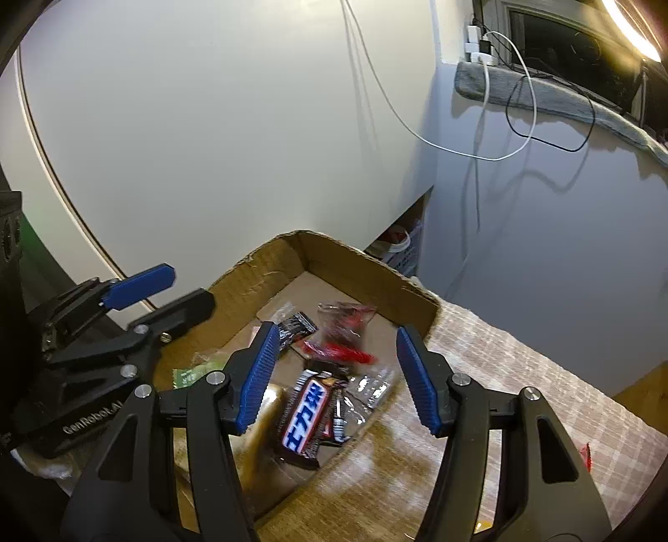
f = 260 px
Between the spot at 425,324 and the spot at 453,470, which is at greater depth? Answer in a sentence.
That's the spot at 425,324.
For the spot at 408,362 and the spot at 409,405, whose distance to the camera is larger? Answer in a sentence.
The farther one is the spot at 409,405.
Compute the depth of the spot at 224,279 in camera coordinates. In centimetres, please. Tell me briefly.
Depth: 22.4 centimeters.
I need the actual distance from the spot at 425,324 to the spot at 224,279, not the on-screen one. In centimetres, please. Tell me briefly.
Just about 18.1 centimeters.
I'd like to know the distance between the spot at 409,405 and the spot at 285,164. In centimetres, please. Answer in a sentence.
It's about 27.6 centimeters.
